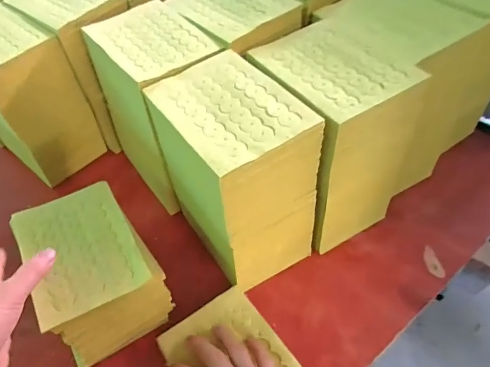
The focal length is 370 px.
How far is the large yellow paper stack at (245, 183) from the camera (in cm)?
46.0
